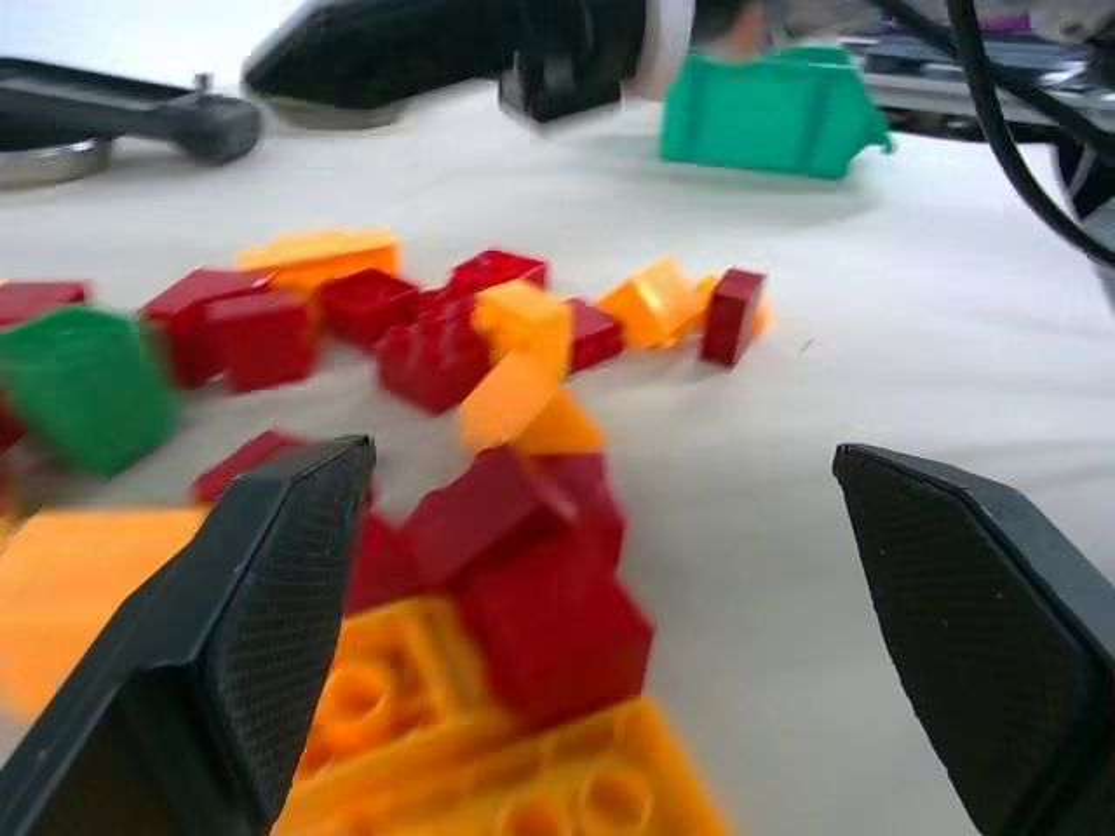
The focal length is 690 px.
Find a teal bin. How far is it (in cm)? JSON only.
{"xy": [791, 112], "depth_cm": 50.5}
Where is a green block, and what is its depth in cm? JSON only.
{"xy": [87, 387], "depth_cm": 19.5}
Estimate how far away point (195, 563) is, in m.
0.07
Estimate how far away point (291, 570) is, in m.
0.07
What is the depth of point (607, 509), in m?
0.18
